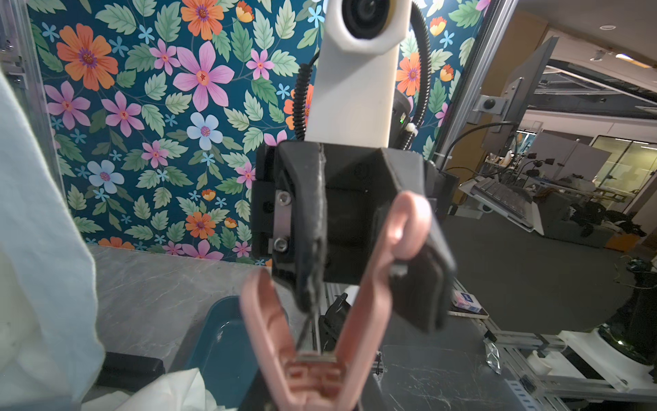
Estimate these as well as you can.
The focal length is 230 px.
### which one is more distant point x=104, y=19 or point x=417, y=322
Looks like point x=104, y=19.

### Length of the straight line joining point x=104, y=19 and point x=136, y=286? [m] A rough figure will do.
Approximately 0.56 m.

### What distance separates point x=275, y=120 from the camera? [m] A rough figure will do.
It's roughly 0.60 m from the lens.

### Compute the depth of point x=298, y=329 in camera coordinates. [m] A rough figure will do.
Estimated at 0.56 m.

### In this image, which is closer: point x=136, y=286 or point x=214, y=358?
It looks like point x=214, y=358 is nearer.

